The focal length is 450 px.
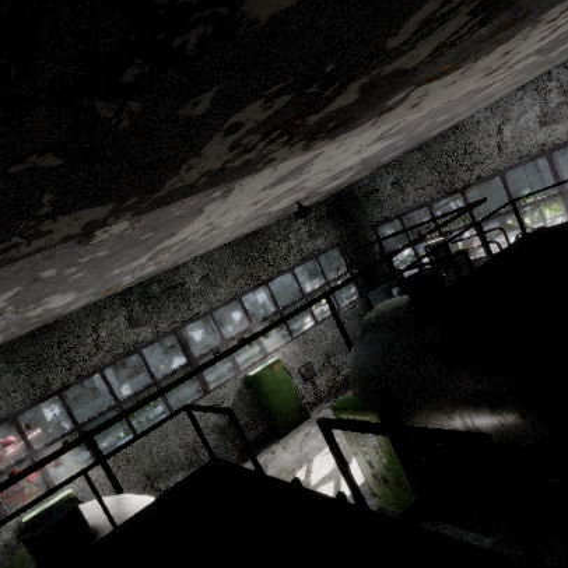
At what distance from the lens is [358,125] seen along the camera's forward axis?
21.5 feet

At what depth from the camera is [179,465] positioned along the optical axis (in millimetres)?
13479

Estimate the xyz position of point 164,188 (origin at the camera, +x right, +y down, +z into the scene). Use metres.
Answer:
(-1.21, -0.94, 4.52)

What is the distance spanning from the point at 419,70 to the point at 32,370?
460 inches

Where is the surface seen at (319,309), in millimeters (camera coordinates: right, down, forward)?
(2924, 2299, 38181)

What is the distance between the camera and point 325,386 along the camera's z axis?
1715 centimetres

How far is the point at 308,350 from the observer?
56.0ft

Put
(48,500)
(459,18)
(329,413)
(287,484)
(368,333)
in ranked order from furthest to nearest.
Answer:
1. (329,413)
2. (48,500)
3. (368,333)
4. (459,18)
5. (287,484)

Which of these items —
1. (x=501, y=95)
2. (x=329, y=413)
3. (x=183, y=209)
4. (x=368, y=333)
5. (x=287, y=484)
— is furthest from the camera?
(x=329, y=413)

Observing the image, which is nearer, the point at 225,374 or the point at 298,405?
the point at 298,405

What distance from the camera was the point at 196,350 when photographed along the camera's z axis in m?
39.3

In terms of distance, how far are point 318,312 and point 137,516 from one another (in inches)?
1302

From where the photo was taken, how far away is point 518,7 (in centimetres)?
478

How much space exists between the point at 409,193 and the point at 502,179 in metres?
3.23

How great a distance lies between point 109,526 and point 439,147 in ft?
47.5

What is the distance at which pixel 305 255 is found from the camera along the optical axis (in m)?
17.9

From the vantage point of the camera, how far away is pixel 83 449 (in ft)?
87.9

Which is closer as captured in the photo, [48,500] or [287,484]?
[287,484]

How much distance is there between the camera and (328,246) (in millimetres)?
18575

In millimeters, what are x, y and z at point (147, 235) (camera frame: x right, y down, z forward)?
(-2046, -705, 6640)

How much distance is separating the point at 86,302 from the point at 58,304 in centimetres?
280

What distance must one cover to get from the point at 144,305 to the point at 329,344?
7.43 meters

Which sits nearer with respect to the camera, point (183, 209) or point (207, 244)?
point (183, 209)
